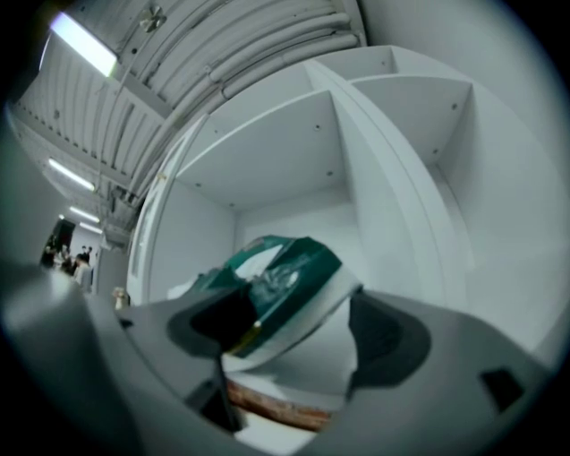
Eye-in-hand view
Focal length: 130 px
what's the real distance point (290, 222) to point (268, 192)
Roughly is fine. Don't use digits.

one hundred five millimetres

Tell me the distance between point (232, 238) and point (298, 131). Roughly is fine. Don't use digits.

three hundred eighty-one millimetres

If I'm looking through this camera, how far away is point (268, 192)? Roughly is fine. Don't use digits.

three hundred seventy millimetres

